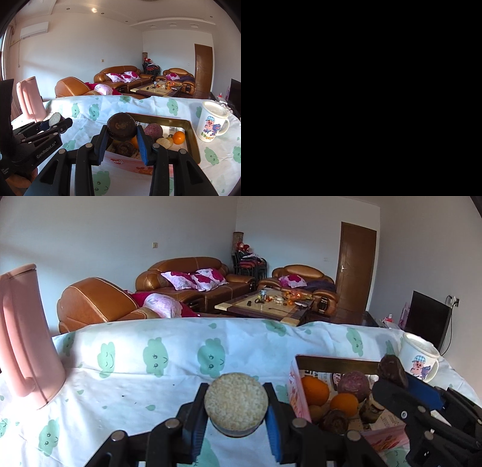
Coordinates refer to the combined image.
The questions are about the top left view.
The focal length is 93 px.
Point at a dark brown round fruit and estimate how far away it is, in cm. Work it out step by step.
Location: (122, 128)
Opposite edges: (117, 113), (125, 141)
Size in pixels = √((125 − 117)² + (141 − 113)²) = 29 px
Actual size ≈ 3.7 cm
Depth = focal length × actual size / size in pixels = 93 × 3.7 / 29 = 11.9 cm
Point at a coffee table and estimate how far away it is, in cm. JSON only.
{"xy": [159, 89], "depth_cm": 173.1}
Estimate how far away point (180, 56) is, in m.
3.07
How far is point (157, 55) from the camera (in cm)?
380.3
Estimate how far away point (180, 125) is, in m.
0.23
